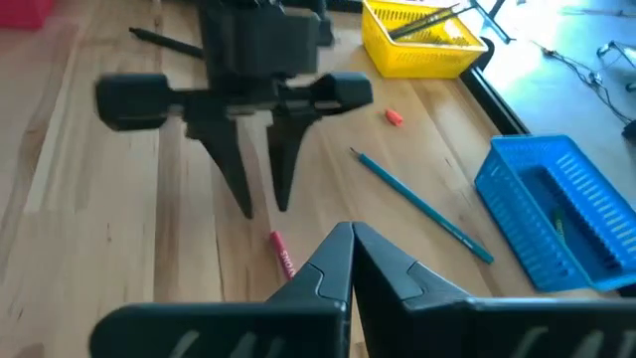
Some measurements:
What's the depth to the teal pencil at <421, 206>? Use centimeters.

Approx. 31.0 centimeters

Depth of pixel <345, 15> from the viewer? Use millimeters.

Approx. 507 millimeters

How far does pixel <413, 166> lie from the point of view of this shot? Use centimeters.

Approx. 34.6 centimeters

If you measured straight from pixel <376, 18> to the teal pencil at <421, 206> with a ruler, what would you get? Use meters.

Approx. 0.258 meters

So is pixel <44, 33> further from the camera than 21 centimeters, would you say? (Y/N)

Y

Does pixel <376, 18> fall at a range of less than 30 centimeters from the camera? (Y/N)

N

